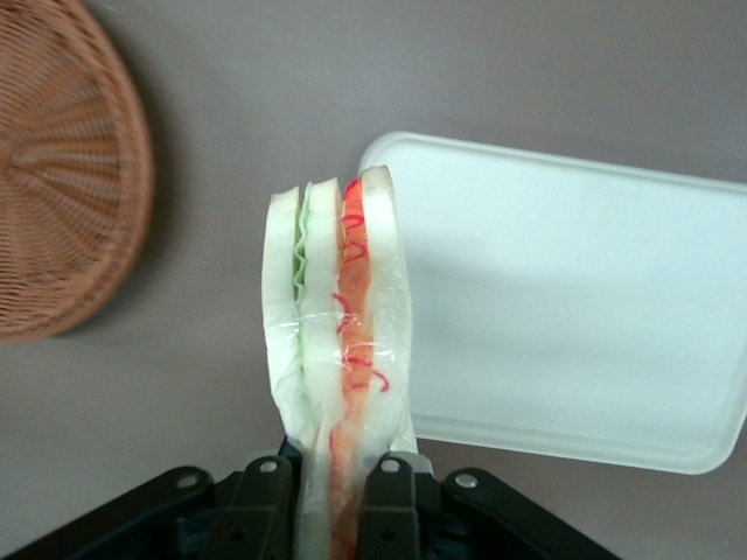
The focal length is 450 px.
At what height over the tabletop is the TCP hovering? About 23.8 cm.
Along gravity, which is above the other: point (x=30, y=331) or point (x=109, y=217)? Point (x=30, y=331).
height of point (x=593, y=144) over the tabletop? About 0.0 cm.
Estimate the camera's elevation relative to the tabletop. About 38.3 cm.
